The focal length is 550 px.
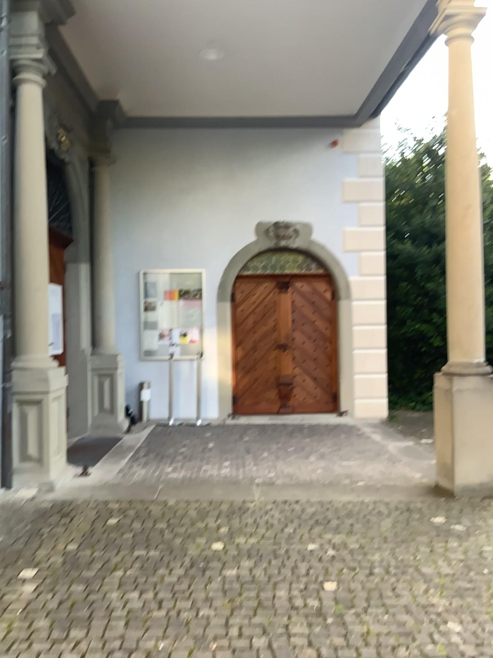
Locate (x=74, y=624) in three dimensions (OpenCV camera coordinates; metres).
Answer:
(-0.80, 1.41, 2.57)

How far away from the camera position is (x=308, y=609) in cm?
275

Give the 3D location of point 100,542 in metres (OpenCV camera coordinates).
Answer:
(-0.95, 1.44, 3.60)

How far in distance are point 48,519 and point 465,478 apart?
3142 millimetres

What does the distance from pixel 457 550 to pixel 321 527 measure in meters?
0.92

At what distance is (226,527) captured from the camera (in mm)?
3934

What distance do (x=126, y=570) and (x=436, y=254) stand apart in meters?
3.42

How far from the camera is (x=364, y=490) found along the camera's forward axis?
4.78 meters

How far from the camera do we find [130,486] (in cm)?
481

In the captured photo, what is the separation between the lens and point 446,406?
13.7ft

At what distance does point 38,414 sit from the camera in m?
4.61

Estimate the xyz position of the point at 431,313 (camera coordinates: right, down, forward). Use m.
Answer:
(1.61, -0.07, 4.74)

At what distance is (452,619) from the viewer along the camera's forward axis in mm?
2678

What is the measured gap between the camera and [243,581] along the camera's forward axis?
3.07m

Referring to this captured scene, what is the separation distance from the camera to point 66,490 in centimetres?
455

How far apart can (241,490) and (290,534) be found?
1.04 metres
